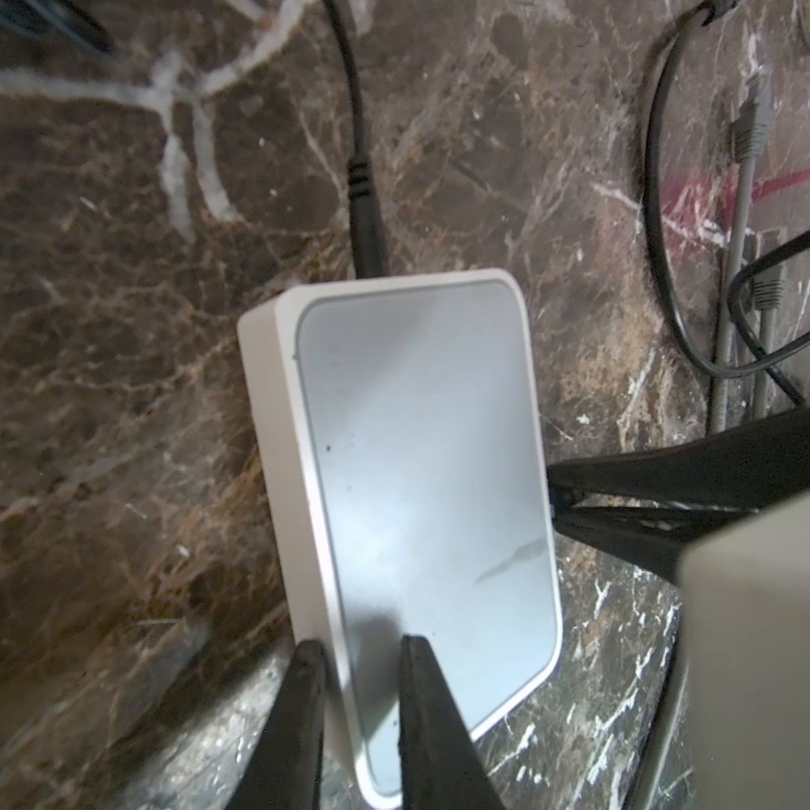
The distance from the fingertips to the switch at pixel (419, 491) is 4 centimeters.
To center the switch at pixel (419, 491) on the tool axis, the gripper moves 1 centimeter right and 3 centimeters up.
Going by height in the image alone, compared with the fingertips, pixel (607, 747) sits lower.
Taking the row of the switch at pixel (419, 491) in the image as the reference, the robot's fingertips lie below it.
